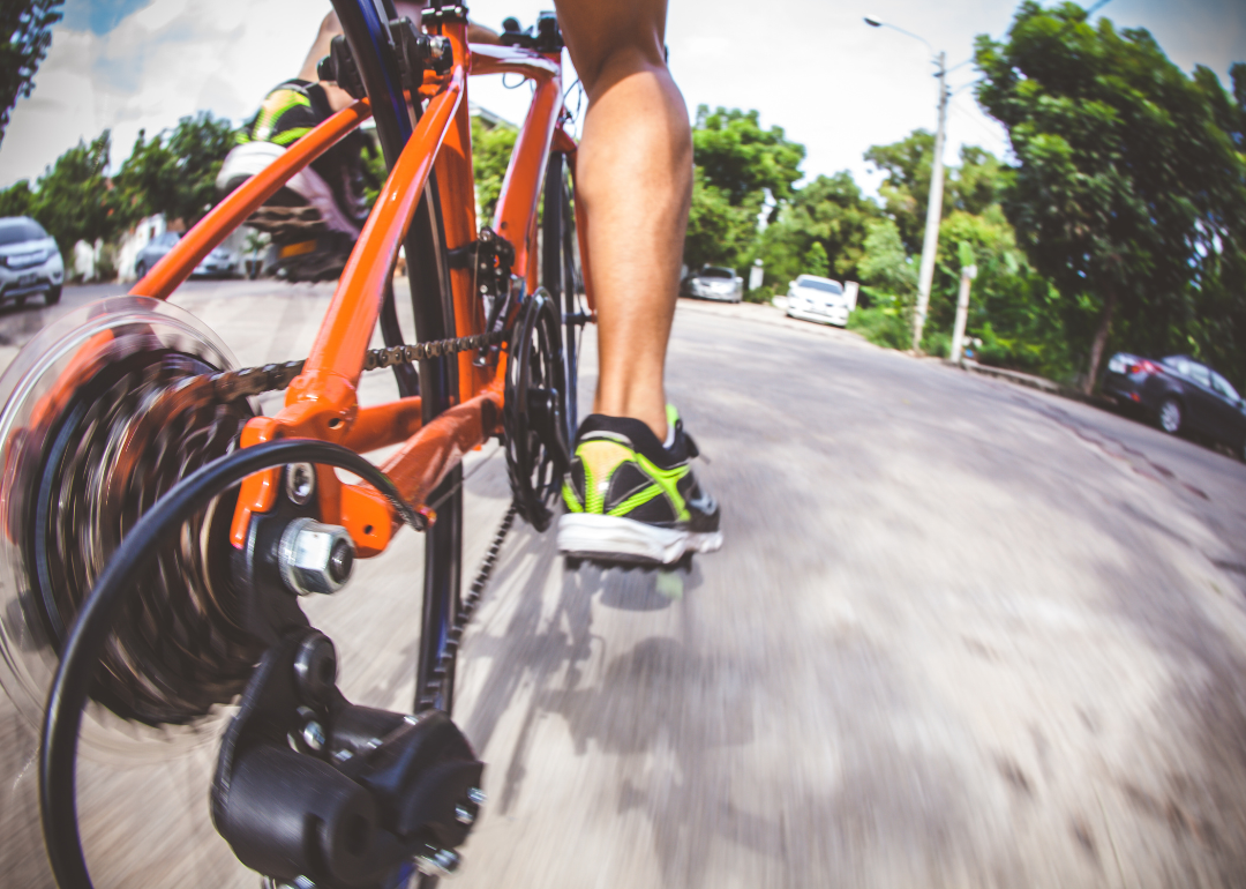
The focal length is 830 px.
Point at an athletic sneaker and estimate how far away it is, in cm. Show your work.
Location: (312, 192)
Edge pixels: (277, 88), (327, 277)
Apparent size = sqrt((327 - 277)^2 + (277 - 88)^2) = 196 px
Real size ≈ 22.0 cm
Distance = focal length * real size / apparent size = 830 * 22.0 / 196 = 93.2 cm
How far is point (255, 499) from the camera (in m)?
0.49
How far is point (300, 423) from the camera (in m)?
0.53
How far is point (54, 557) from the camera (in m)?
0.51
